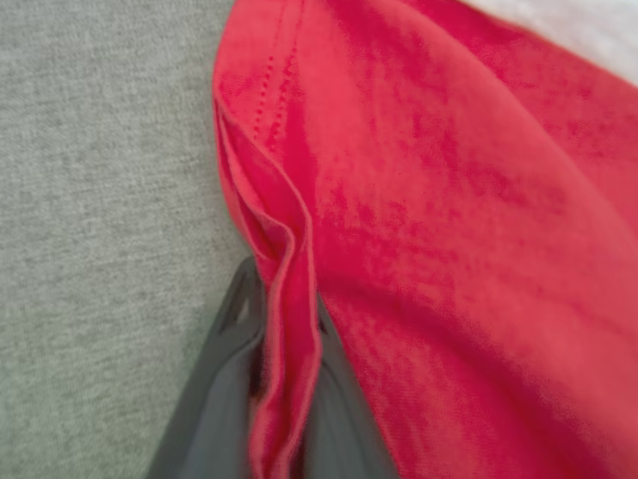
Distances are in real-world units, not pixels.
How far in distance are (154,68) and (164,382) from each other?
8.0 centimetres

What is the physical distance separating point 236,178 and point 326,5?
6.1 centimetres

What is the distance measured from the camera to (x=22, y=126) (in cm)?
9.3

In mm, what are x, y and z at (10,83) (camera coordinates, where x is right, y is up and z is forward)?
(-77, 40, 96)

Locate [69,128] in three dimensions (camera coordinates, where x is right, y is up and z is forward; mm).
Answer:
(-61, 27, 96)

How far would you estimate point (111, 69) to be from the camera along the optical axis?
104 mm

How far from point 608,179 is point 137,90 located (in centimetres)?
12.3

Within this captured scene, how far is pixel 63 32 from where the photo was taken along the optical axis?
10.4cm

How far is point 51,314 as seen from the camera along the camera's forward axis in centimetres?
8.3

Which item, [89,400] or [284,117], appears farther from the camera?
[284,117]

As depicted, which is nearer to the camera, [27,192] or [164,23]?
[27,192]

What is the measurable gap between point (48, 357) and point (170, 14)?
9.6 cm

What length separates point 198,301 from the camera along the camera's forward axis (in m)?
0.092

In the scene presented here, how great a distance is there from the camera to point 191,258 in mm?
95

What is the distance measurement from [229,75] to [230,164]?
0.028 metres

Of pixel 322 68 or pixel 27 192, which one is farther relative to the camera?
pixel 322 68

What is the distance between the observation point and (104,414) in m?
0.081

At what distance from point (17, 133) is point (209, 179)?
0.048 m

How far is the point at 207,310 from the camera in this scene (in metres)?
0.092

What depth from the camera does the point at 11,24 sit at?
101 millimetres

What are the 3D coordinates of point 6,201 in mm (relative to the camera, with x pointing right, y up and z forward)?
(-72, 9, 87)
